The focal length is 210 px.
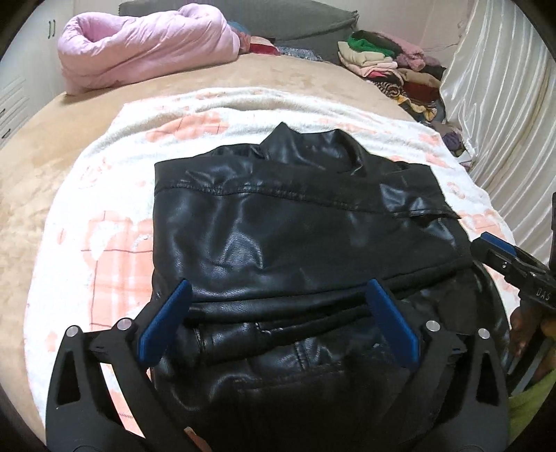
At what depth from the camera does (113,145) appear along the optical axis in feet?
0.906

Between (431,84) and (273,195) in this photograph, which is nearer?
(273,195)

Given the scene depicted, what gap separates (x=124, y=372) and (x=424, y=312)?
256 millimetres

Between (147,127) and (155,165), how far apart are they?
15.8cm

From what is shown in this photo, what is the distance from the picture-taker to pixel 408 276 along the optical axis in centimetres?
19.0

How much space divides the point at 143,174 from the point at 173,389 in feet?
0.852

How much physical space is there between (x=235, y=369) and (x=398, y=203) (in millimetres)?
276

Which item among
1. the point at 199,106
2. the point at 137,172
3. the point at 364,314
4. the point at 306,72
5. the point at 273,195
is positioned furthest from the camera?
the point at 306,72

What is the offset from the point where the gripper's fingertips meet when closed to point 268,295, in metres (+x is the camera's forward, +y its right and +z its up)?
(0.020, -0.007, -0.019)

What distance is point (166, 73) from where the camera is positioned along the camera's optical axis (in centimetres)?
60.7

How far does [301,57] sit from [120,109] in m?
1.475

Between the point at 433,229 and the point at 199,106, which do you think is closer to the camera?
the point at 433,229

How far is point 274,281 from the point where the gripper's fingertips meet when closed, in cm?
2.8

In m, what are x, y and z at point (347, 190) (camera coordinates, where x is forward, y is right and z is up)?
(0.255, 0.086, 0.039)

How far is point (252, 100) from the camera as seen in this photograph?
0.411 m

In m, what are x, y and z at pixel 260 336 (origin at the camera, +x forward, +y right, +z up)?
(0.140, -0.013, -0.084)

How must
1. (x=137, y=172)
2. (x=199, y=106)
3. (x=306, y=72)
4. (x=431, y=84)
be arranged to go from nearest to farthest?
(x=137, y=172) < (x=199, y=106) < (x=306, y=72) < (x=431, y=84)

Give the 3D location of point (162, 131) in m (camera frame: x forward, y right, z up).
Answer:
(0.311, -0.203, 0.159)

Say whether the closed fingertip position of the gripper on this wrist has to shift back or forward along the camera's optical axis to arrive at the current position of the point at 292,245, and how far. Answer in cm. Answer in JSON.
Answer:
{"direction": "forward", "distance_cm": 5.1}

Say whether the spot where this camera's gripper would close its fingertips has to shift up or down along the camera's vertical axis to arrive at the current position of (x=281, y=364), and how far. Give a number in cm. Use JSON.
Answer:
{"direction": "down", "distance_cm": 7.0}

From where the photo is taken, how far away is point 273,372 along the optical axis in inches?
5.01

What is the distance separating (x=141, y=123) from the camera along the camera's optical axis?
306 mm

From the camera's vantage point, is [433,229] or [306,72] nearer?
[433,229]

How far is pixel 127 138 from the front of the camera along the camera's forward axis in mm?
291

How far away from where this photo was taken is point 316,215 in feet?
0.705

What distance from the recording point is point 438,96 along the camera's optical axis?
1.259 m

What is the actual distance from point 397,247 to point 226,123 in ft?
1.094
